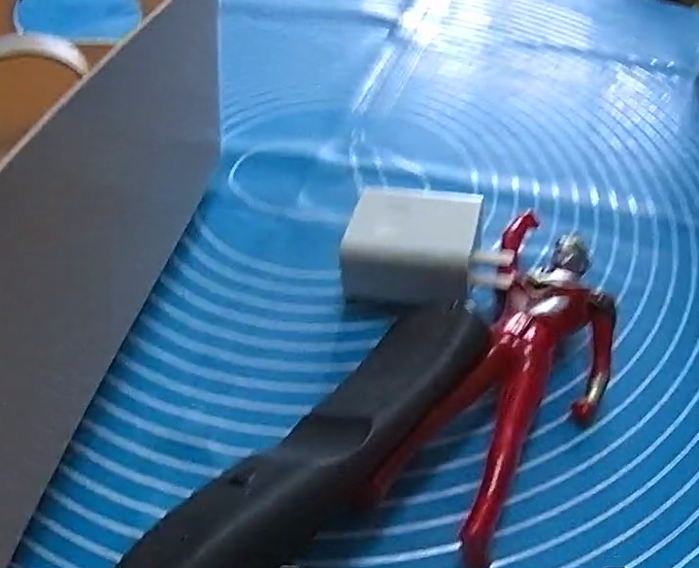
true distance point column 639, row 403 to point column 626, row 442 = 2 cm
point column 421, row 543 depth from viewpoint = 21 cm
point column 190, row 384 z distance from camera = 26 cm
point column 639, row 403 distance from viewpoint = 25 cm
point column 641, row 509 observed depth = 22 cm
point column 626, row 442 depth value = 24 cm
